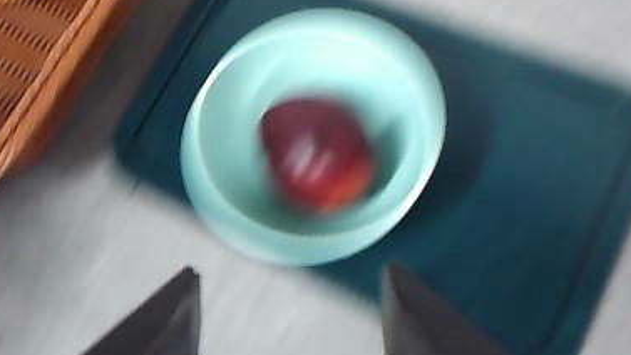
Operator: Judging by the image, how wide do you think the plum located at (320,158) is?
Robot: Maybe 4.7 cm.
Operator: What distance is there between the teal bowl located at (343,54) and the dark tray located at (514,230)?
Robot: They're about 12.2 cm apart.
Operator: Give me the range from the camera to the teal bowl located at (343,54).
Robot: That's 38.9 cm.
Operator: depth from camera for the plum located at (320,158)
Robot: Maybe 34.6 cm.
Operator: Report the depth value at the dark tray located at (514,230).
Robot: About 37.2 cm.
